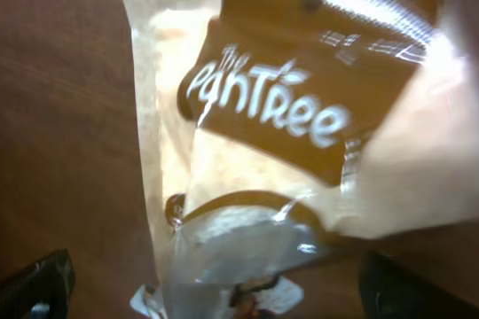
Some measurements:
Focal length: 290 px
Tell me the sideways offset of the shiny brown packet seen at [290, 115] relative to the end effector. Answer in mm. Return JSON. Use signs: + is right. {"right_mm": 20}
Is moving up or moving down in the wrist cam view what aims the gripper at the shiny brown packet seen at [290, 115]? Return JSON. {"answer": "up"}
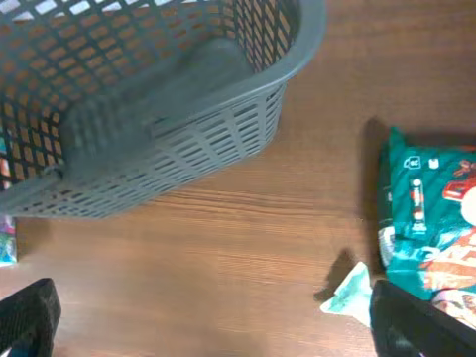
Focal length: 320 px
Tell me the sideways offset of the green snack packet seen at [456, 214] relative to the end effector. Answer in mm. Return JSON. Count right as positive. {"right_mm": 287}
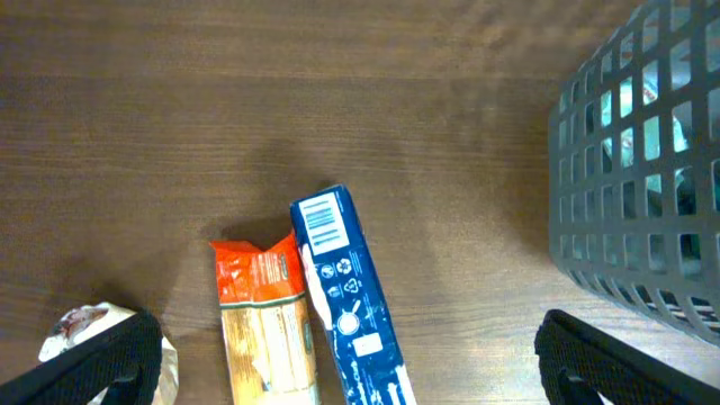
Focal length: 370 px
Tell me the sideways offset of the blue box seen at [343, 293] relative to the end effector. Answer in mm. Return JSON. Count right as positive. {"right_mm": -14}
